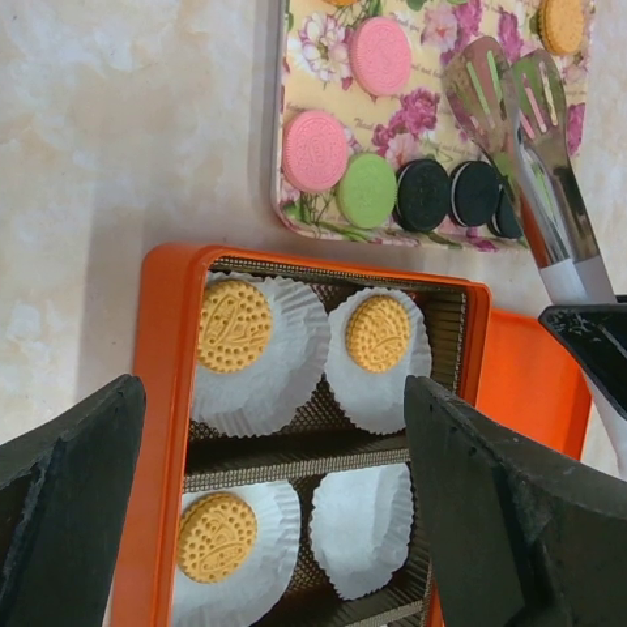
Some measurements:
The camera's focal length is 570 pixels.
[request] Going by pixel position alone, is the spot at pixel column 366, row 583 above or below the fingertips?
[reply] In the photo, the spot at pixel column 366, row 583 is below the fingertips.
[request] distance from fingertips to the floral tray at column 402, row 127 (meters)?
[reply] Something like 0.263 m.
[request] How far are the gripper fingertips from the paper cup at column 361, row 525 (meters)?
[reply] It measures 0.255 m.
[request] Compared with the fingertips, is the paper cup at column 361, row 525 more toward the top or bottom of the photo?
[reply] The paper cup at column 361, row 525 is closer to the bottom edge than the fingertips.
